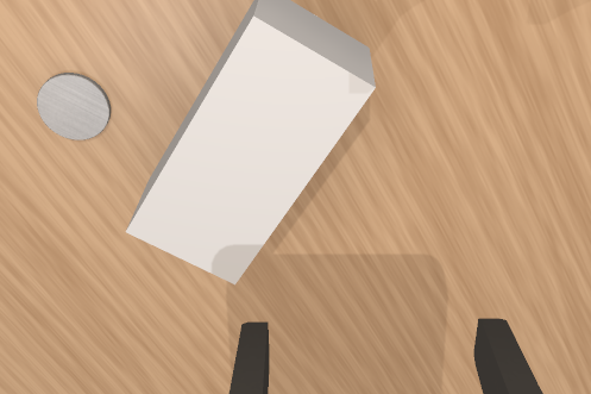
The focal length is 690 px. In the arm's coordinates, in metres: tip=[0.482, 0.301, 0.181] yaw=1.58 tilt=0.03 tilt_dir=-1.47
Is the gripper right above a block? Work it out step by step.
Block: pixel (253, 136)
Going straight down, the gripper lands at: (353, 106)
Gap right in the image ~ -0.027 m
Gap up in the image ~ 0.005 m (as if seen from straight overhead; perspective puts the point's pixel below the landing spot)
Image right, in the arm's axes = (cos(yaw), sin(yaw)) = (cos(1.58), sin(1.58)) = (-0.009, 1.000)
Image up, in the arm's axes = (-sin(yaw), cos(yaw)) = (-1.000, -0.009)
Move = gap right * image right + gap up * image up = -0.027 * (-0.009, 1.000) + 0.005 * (-1.000, -0.009) = (-0.005, -0.027) m
Target = tip + move = (0.482, 0.301) + (-0.005, -0.027) = (0.477, 0.274) m
Distance to move = sqrt((-0.005)**2 + (-0.027)**2) = 0.027 m
Lined up (within 0.02 m)? 0.027 >= 0.02, so no
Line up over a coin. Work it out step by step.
Coin: pixel (74, 106)
Going straight down, the gripper lands at: (353, 106)
Gap right in the image ~ -0.083 m
Gap up in the image ~ 0.001 m
Image right, in the arm's axes = (cos(yaw), sin(yaw)) = (cos(1.58), sin(1.58)) = (-0.009, 1.000)
Image up, in the arm's axes = (-sin(yaw), cos(yaw)) = (-1.000, -0.009)
Move = gap right * image right + gap up * image up = -0.083 * (-0.009, 1.000) + 0.001 * (-1.000, -0.009) = (0.000, -0.083) m
Target = tip + move = (0.482, 0.301) + (0.000, -0.083) = (0.482, 0.218) m
Distance to move = sqrt(0.000**2 + (-0.083)**2) = 0.083 m
Already lined up (within 0.02 m)? 0.083 >= 0.02, so no
